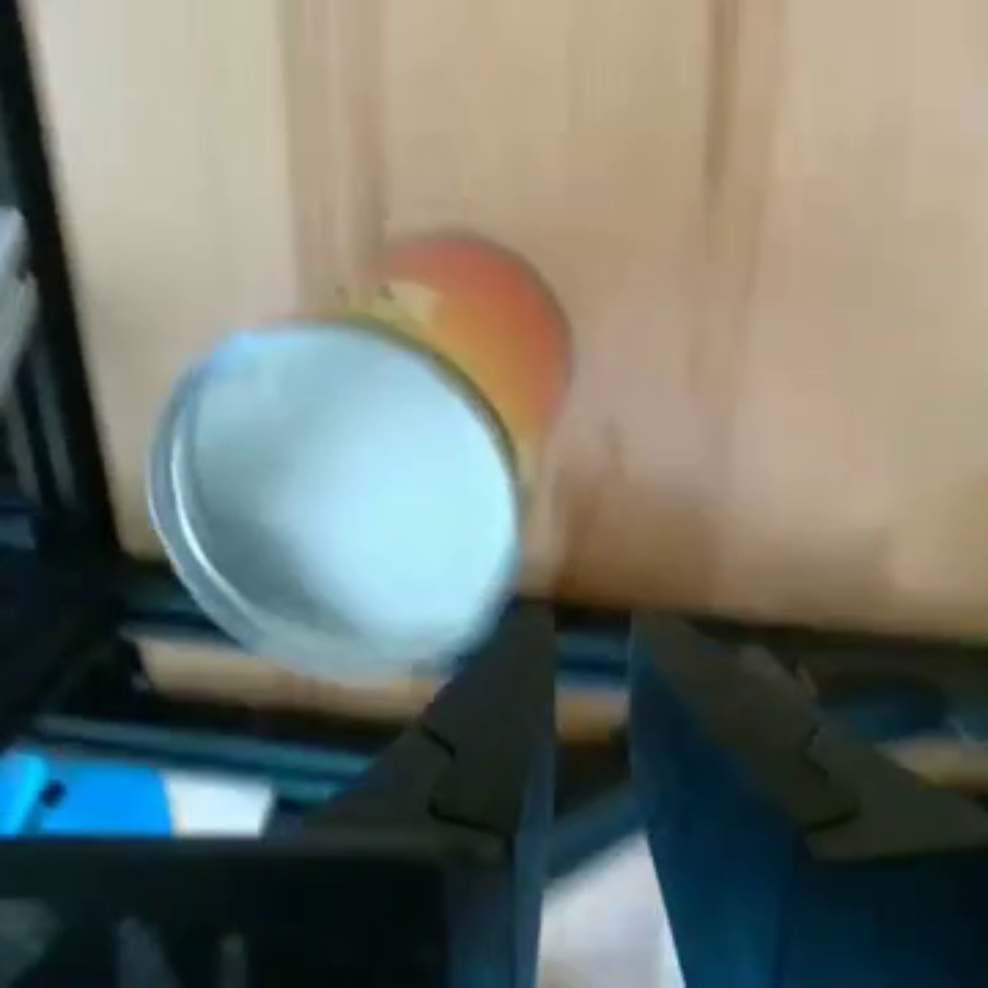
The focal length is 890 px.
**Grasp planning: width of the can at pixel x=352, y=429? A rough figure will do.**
6cm

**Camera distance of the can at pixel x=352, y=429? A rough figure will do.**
15cm

